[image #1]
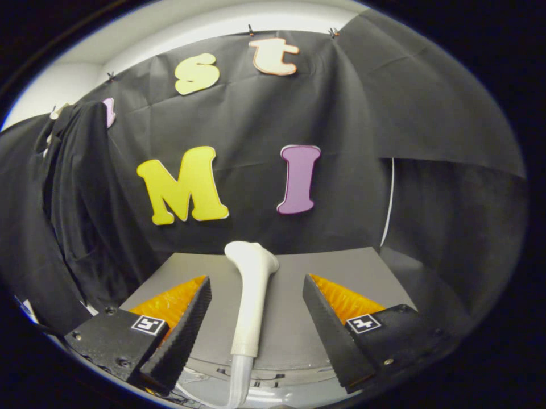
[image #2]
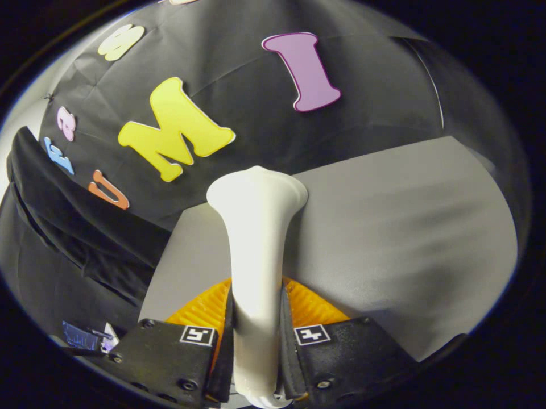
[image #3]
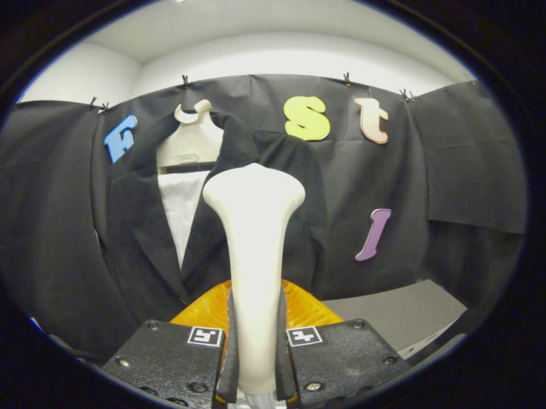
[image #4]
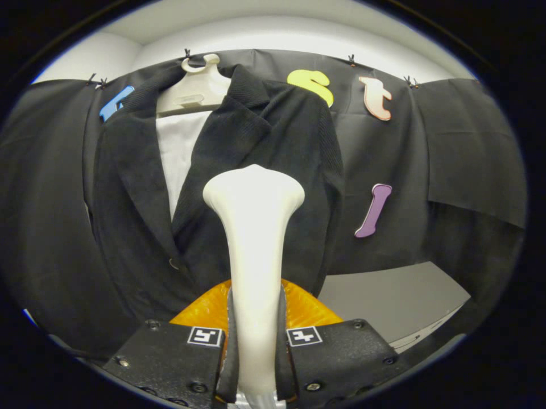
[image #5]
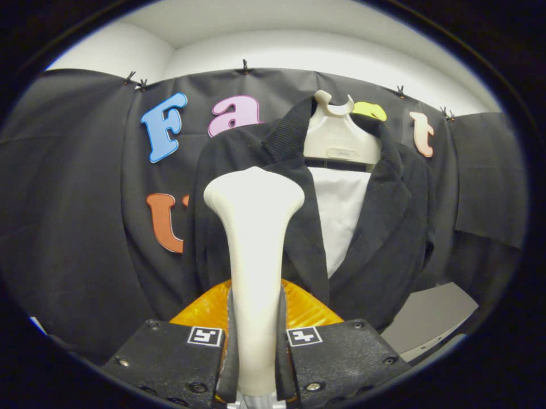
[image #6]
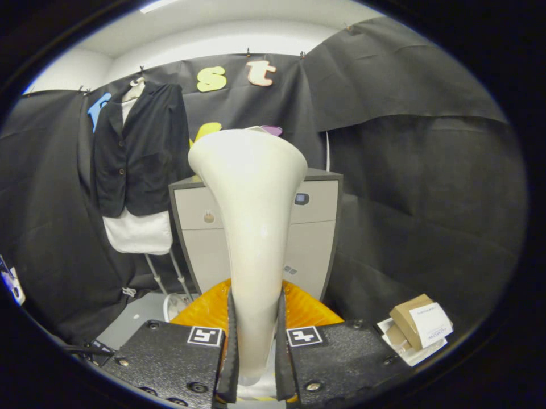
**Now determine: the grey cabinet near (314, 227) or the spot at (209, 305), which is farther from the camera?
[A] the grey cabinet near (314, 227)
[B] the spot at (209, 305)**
[A] the grey cabinet near (314, 227)

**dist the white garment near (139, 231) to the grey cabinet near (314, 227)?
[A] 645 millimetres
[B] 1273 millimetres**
[A] 645 millimetres

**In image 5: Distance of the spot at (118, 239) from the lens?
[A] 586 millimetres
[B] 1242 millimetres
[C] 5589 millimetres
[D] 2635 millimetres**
[A] 586 millimetres

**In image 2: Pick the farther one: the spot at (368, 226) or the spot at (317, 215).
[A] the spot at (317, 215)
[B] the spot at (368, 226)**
[A] the spot at (317, 215)

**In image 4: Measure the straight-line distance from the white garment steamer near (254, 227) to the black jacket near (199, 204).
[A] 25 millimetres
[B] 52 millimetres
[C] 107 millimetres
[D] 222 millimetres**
[C] 107 millimetres

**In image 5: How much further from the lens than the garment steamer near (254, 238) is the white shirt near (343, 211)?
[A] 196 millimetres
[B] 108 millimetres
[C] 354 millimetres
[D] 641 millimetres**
[B] 108 millimetres

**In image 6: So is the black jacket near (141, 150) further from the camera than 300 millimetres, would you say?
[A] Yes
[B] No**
[A] Yes

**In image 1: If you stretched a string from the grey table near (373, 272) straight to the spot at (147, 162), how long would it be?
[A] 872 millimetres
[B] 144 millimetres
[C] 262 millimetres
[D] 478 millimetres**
[A] 872 millimetres

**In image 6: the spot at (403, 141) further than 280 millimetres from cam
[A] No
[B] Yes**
[B] Yes

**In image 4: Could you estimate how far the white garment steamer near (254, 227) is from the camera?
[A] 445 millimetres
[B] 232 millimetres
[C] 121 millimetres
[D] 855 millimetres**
[C] 121 millimetres

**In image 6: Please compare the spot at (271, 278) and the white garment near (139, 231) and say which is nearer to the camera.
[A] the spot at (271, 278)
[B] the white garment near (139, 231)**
[A] the spot at (271, 278)

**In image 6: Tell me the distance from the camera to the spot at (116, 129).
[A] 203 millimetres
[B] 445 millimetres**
[B] 445 millimetres

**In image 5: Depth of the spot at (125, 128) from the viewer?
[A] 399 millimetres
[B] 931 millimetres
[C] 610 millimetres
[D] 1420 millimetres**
[C] 610 millimetres

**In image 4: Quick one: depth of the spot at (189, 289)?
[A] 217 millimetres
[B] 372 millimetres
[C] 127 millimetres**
[A] 217 millimetres

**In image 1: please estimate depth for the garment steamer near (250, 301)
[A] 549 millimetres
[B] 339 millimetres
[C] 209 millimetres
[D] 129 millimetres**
[C] 209 millimetres

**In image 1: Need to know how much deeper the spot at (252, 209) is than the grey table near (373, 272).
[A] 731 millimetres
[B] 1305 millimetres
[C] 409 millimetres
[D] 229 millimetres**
[C] 409 millimetres

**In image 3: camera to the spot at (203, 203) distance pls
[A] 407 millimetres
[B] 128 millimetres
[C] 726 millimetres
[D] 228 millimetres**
[D] 228 millimetres

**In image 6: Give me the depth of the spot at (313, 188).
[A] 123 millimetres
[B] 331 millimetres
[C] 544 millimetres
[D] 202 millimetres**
[C] 544 millimetres

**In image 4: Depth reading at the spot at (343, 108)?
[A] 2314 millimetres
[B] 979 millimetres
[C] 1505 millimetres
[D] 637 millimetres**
[D] 637 millimetres

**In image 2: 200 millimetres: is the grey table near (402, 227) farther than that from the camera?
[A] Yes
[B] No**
[B] No

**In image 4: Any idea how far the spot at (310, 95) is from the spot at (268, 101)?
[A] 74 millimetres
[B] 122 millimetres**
[A] 74 millimetres

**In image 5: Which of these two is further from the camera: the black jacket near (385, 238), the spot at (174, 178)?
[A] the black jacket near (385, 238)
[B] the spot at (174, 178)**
[B] the spot at (174, 178)

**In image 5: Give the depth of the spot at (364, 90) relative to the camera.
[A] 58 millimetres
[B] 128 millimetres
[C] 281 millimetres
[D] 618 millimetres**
[D] 618 millimetres

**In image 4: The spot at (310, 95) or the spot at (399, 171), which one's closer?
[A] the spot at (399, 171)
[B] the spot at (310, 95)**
[B] the spot at (310, 95)

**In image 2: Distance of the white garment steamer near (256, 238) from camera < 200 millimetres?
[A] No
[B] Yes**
[B] Yes

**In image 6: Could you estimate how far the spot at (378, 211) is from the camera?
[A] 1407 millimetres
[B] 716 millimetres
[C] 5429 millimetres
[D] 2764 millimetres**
[B] 716 millimetres

